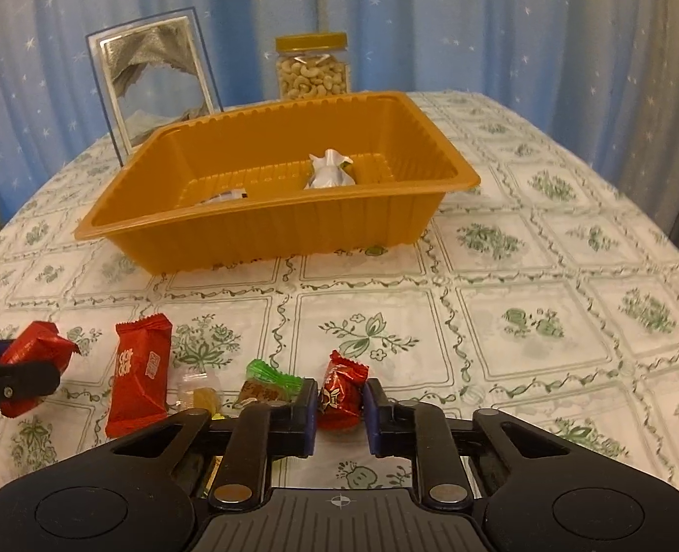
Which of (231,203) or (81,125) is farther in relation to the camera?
(81,125)

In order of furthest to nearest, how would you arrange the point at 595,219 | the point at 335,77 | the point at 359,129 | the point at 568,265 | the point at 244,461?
1. the point at 335,77
2. the point at 359,129
3. the point at 595,219
4. the point at 568,265
5. the point at 244,461

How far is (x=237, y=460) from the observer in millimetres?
64

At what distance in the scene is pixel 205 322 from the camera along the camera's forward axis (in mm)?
219

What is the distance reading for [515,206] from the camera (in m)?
0.299

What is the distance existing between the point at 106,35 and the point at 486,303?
569mm

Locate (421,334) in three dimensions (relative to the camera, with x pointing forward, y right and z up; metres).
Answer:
(0.200, 0.046, -0.032)

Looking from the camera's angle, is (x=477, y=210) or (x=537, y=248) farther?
(x=477, y=210)

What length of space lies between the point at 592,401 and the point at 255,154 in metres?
0.369

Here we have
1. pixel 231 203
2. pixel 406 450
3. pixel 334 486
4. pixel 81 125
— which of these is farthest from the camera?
pixel 81 125

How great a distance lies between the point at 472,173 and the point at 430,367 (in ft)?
0.399

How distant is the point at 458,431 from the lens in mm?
82

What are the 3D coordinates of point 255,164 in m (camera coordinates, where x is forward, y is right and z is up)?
(0.378, -0.090, 0.121)

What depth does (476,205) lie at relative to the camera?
0.303 meters

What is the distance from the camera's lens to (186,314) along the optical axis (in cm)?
22.5

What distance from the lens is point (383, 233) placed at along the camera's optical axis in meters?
0.251

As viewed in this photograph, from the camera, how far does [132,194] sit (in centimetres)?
27.2

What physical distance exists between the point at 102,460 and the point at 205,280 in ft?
0.668

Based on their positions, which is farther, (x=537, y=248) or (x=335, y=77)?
(x=335, y=77)

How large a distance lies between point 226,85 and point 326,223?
25.17 inches

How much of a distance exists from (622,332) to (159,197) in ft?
1.278

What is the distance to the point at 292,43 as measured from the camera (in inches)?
15.22

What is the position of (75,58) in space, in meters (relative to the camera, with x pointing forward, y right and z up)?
(0.588, -0.622, 0.531)
